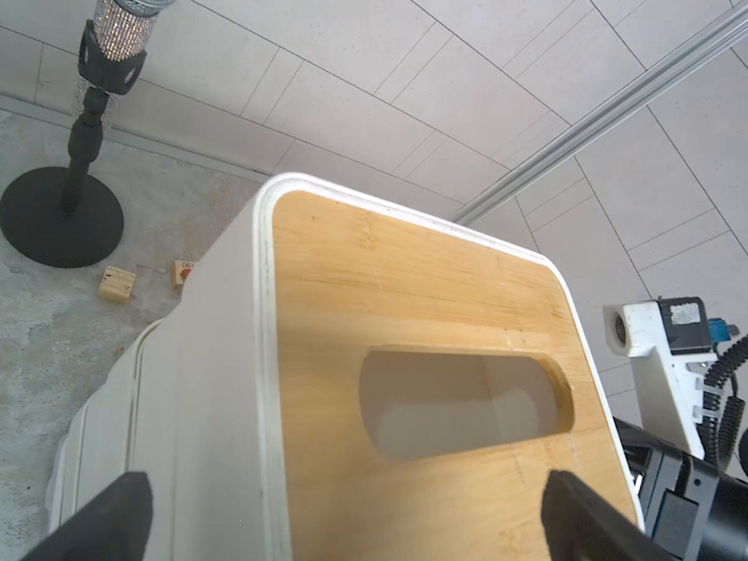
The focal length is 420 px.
The small wooden cube at <117, 280> lies to the gripper's left.
In the pointing direction, the distance still to close between the jaws and the small wooden cube at <117, 280> is 12.6 in.
